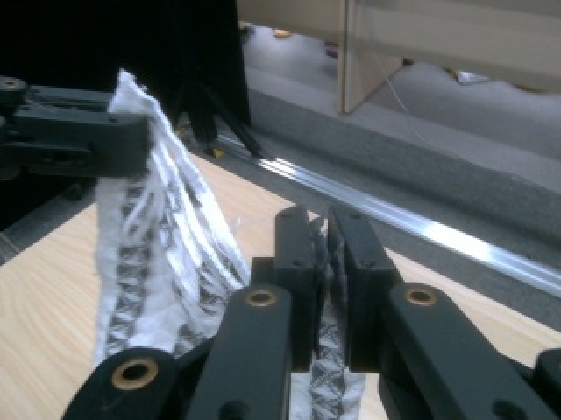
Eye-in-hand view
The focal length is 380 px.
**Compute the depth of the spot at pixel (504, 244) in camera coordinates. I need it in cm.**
124.1

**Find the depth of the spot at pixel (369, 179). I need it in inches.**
59.0

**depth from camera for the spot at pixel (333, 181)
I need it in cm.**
149.6

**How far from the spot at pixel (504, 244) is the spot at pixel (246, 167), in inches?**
39.8

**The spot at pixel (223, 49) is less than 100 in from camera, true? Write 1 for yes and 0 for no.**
1

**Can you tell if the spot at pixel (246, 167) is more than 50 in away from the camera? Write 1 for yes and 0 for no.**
1

